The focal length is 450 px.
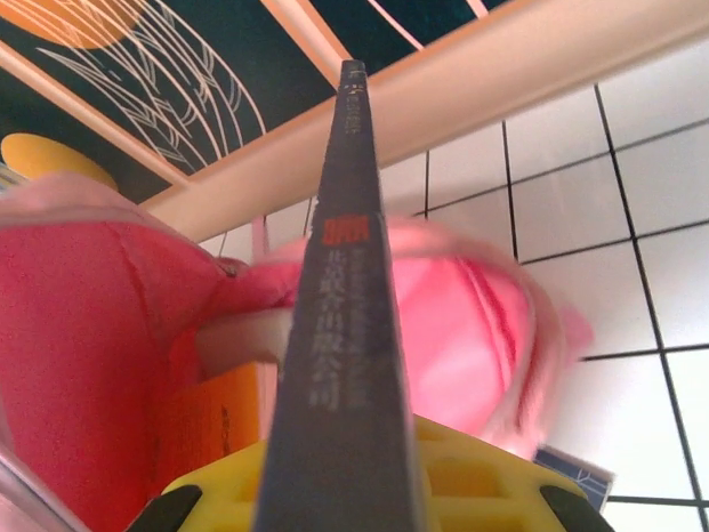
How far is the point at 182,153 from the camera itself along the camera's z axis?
68.4 centimetres

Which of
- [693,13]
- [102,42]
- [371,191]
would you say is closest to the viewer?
[371,191]

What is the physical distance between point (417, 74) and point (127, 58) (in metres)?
0.352

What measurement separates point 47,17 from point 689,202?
681 mm

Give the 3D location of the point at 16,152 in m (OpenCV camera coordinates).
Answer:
(-0.539, -0.181, 0.719)

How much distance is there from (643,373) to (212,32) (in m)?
0.538

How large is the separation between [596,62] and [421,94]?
0.190 m

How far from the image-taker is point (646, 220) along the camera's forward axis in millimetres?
377

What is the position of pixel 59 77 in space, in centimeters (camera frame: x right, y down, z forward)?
(-38.1, -24.4, 58.4)

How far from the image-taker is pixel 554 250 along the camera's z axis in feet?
1.362

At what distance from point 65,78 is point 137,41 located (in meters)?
0.134

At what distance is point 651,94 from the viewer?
0.432 meters

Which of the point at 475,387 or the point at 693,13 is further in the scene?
the point at 693,13

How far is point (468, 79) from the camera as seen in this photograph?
0.519 m

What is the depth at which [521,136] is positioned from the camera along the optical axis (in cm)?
50.4

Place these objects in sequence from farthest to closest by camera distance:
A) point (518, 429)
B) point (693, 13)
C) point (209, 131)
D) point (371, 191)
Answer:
point (209, 131)
point (693, 13)
point (518, 429)
point (371, 191)

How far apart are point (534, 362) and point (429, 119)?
346 millimetres

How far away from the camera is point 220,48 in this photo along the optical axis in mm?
526

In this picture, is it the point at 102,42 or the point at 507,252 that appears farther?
the point at 102,42

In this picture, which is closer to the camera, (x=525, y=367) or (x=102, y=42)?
(x=525, y=367)

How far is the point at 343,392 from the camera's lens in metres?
0.050

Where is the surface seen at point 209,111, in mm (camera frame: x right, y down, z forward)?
(-195, -208, 608)

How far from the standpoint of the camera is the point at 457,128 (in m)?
0.568
